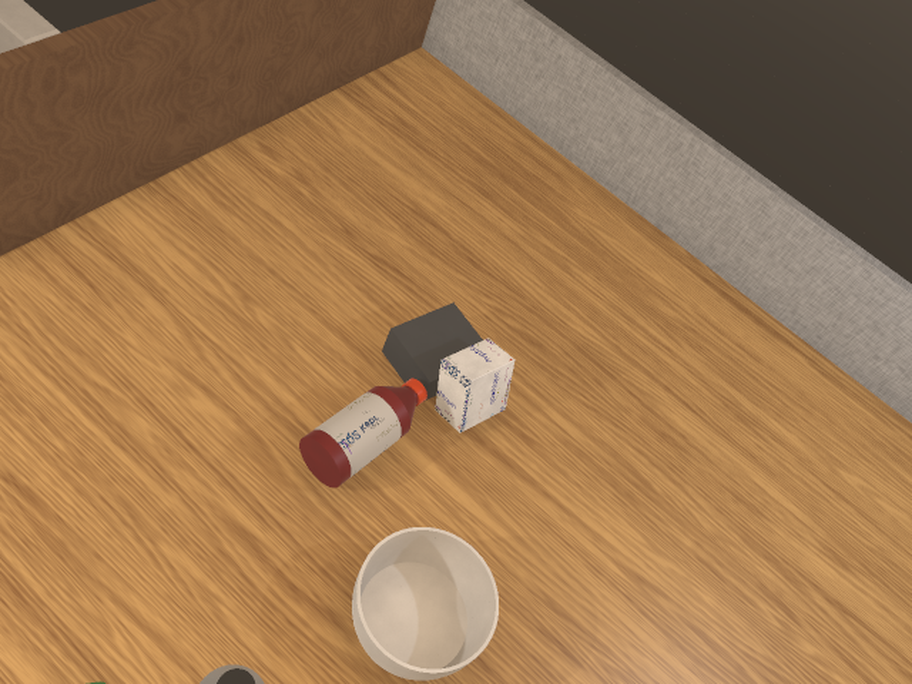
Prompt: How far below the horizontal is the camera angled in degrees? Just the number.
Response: 50

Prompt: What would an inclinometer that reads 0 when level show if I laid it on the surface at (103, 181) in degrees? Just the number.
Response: 90

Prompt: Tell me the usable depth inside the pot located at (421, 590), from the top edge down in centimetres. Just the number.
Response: 6.0

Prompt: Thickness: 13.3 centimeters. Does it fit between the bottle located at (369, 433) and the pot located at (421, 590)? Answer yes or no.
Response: no

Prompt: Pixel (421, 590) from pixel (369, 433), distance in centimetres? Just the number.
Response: 17.1

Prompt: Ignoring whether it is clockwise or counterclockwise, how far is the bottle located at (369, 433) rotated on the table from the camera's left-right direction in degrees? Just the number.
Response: 47

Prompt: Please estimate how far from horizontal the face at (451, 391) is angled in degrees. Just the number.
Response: 90

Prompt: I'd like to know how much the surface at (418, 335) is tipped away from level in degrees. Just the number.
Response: 0

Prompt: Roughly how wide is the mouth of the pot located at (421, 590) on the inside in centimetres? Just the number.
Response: 13.5

